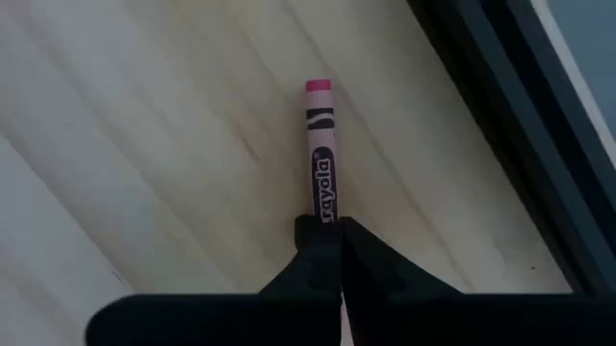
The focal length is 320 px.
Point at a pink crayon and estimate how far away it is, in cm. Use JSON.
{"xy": [322, 144], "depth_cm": 9.3}
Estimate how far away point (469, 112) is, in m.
0.102
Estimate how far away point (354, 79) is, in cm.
9.8
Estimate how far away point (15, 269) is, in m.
0.102
